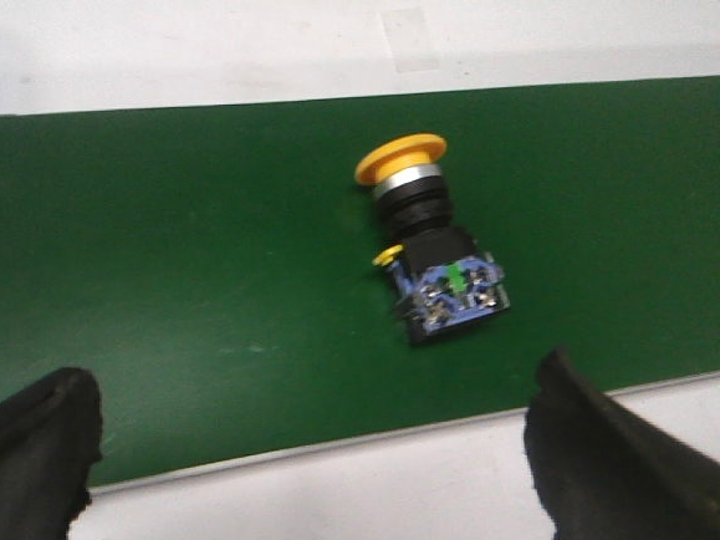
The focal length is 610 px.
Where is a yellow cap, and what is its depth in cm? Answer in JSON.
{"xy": [423, 148], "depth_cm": 26.5}
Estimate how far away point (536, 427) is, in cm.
10.9
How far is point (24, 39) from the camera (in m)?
0.334
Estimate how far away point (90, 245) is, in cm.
23.7
